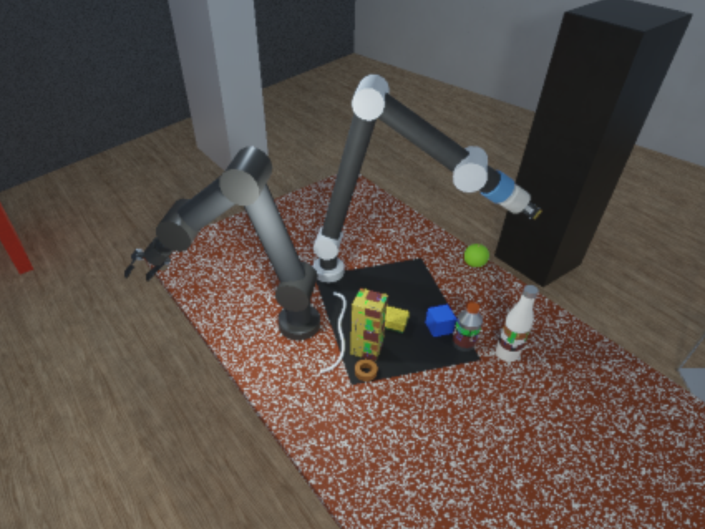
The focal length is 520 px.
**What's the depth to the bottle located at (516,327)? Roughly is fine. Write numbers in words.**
one hundred thirty-one centimetres

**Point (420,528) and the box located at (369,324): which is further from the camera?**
the box located at (369,324)

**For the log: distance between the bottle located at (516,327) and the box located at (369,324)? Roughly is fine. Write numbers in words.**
thirty-six centimetres

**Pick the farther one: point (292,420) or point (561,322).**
point (561,322)

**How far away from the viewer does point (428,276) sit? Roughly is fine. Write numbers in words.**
one hundred sixty-four centimetres

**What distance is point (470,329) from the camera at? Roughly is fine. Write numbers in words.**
one hundred thirty-five centimetres

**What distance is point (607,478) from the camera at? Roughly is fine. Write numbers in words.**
one hundred fourteen centimetres

